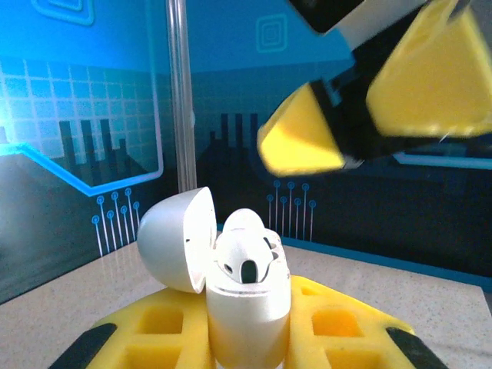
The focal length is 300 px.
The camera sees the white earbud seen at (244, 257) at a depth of seven centimetres.
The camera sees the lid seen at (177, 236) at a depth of six centimetres.
